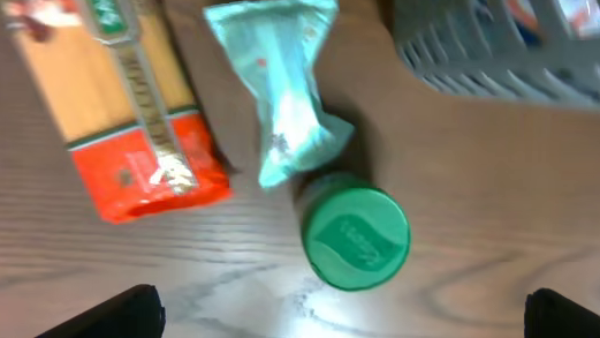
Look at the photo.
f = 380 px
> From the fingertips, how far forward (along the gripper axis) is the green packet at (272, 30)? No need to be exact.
Looks like 0.18 m.
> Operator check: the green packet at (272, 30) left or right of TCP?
I'm going with left.
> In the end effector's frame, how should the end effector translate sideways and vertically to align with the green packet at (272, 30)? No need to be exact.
It's 0.04 m left and 0.05 m up.
